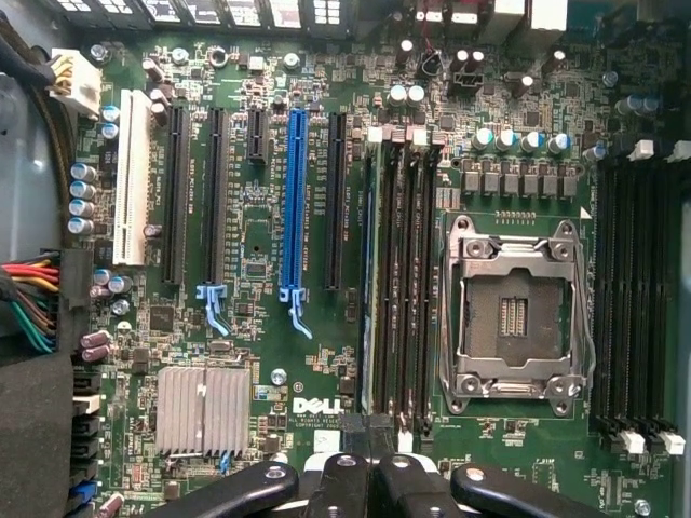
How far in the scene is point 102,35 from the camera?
22.1 cm

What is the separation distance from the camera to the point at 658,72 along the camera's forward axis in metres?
0.23

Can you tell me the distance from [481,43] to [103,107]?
0.20 meters

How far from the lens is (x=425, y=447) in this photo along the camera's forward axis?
0.707 ft

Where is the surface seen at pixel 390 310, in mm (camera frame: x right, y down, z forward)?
(24, 24, 220)

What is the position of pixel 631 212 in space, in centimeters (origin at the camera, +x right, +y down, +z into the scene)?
(15.2, -2.8, 22.4)

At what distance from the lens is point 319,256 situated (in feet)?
0.73

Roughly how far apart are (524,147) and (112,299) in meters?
0.23

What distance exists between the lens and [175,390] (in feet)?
0.68

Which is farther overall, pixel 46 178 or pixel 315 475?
pixel 46 178

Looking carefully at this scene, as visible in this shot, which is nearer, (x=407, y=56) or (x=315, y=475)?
(x=315, y=475)

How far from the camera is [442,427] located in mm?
223

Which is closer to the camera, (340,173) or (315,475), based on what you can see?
(315,475)

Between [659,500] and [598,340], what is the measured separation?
0.09 meters

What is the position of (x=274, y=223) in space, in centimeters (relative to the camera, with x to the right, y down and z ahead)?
(-3.6, -2.1, 22.2)

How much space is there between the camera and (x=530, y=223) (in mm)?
225

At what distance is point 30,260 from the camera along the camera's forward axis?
0.629ft

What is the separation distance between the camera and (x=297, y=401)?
0.22 m

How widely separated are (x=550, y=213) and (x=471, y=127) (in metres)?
0.06

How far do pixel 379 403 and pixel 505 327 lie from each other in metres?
0.08

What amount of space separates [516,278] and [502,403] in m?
0.07
